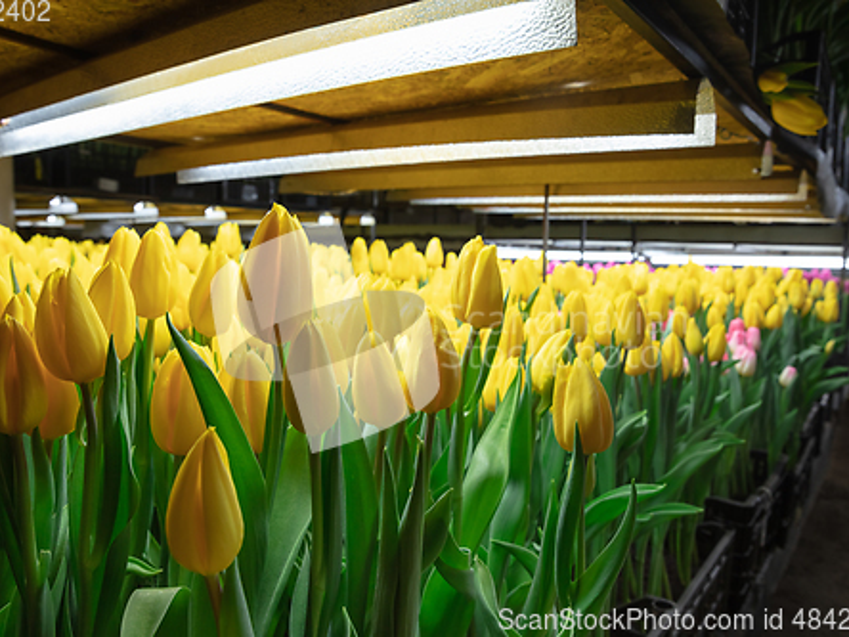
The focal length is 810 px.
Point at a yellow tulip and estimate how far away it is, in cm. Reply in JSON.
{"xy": [205, 509], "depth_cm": 32.6}
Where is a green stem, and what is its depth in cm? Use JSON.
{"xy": [459, 446], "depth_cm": 45.3}
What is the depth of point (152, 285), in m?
0.423
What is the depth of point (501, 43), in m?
0.558
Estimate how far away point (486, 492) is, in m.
0.459
